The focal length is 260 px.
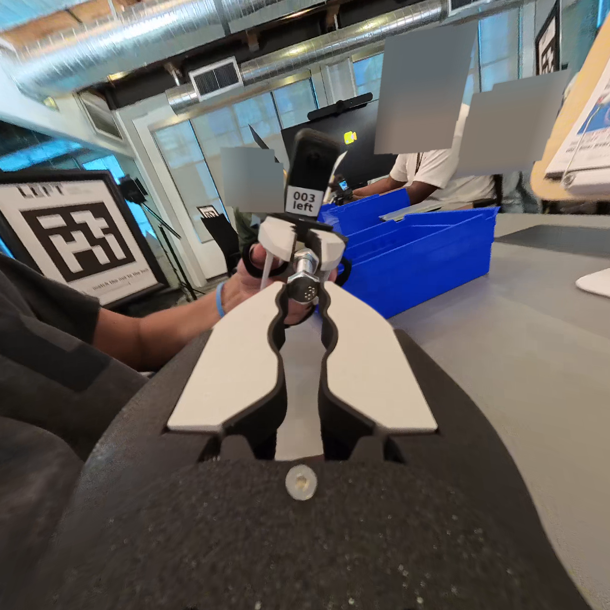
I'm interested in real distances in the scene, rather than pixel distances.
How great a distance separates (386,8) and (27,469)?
5.785 meters

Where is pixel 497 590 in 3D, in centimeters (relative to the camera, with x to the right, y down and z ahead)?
(2.8, 4.2, 3.8)

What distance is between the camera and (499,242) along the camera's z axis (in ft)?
1.749

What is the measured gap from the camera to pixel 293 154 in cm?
25.6

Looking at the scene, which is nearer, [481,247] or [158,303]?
[481,247]

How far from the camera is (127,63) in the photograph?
2655 mm

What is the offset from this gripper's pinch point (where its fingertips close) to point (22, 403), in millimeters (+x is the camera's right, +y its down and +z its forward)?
(-239, 93, 74)

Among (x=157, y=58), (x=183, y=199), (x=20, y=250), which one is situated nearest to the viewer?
(x=20, y=250)

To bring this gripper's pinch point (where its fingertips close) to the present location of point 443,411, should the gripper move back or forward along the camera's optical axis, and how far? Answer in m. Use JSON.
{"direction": "back", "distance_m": 0.077}

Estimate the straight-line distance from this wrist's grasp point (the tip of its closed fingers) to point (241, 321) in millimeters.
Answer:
53

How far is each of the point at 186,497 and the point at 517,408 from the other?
0.820 ft

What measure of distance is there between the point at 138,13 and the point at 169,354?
363.4 centimetres

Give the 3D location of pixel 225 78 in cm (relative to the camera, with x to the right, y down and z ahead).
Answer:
(-110.8, -314.8, 356.4)

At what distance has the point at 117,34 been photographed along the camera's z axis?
2405mm

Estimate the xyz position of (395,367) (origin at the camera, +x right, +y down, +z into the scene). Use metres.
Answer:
(0.028, 0.019, 0.079)

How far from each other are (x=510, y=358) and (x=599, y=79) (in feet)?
1.024

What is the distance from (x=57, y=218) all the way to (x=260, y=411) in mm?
712

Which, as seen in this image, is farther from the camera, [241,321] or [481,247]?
[481,247]

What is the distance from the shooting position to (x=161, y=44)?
2.566 metres

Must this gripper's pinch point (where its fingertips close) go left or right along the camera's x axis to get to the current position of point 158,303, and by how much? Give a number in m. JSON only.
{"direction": "left", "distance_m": 2.375}

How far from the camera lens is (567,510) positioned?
14.1 centimetres

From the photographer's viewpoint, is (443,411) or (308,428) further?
(308,428)

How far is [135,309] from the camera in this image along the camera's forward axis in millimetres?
3744

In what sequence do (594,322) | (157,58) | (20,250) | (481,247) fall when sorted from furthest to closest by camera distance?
(157,58) → (20,250) → (481,247) → (594,322)

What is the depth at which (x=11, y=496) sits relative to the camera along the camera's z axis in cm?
16.6

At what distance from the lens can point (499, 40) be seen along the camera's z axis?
13.839 feet

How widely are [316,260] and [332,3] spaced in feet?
16.581
